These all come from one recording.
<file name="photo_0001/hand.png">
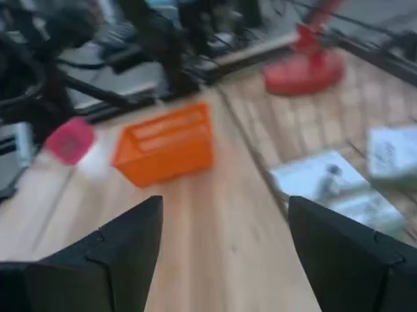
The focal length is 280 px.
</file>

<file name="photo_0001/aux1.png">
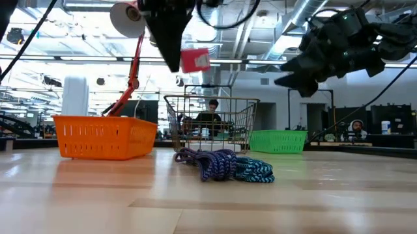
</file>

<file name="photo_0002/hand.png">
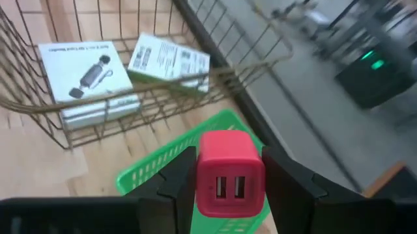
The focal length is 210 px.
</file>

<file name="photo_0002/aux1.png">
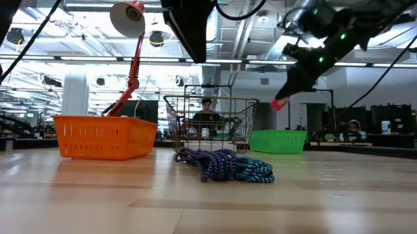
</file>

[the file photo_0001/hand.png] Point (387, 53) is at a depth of fifty centimetres.
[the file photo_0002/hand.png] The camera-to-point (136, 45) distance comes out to thirty-one centimetres.
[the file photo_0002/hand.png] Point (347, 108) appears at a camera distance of two hundred fourteen centimetres.
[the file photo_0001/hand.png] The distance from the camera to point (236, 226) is thirty-one centimetres.
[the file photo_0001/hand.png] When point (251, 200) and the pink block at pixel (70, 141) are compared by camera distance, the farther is point (251, 200).
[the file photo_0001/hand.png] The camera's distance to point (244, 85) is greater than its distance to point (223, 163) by twenty centimetres.
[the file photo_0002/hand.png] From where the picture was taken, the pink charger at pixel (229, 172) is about nine centimetres away.
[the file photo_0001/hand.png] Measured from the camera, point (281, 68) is fifty-six centimetres away.
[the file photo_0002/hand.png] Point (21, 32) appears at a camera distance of twenty-seven centimetres.
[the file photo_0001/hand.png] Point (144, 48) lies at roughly fifty-eight centimetres from the camera.
